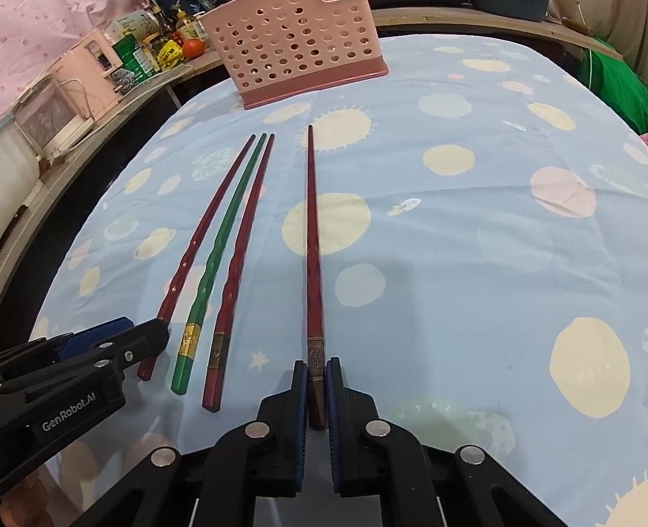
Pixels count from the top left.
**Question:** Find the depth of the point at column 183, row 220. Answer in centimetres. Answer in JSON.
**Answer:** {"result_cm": 23.0}

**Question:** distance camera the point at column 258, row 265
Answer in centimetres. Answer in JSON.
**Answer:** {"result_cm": 17.3}

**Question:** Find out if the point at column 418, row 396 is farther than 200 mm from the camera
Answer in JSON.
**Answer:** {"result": false}

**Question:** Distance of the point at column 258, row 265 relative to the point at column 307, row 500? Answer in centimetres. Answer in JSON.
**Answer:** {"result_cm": 12.6}

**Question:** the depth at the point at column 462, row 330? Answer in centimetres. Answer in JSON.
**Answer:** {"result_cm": 11.8}

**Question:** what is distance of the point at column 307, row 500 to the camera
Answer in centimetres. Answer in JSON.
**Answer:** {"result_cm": 9.2}

